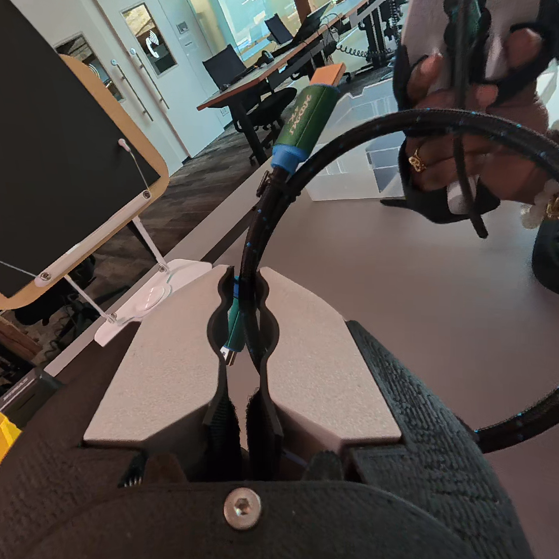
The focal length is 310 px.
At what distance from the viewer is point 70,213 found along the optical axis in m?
0.420

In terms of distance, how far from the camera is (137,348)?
0.266ft

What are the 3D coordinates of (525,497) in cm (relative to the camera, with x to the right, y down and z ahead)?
(13.9, 12.6, 19.1)

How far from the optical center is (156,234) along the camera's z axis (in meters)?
3.130

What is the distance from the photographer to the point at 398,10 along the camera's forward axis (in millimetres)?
4158

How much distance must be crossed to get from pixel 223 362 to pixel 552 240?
1.084ft

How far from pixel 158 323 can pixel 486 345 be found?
0.270 metres

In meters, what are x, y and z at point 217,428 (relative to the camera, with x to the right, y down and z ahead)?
(-0.015, 0.035, 0.069)

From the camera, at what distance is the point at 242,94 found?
244.3 cm

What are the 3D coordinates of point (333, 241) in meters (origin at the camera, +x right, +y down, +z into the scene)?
(0.073, -0.053, 0.463)

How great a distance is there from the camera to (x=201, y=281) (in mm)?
112

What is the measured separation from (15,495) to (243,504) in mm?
40

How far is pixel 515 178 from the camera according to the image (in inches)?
9.92

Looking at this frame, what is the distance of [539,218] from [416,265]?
0.355 feet

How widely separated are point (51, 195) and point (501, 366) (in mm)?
539

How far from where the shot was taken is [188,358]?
7.9 centimetres

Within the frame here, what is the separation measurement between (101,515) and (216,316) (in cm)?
5.7

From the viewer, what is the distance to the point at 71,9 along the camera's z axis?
3697 millimetres
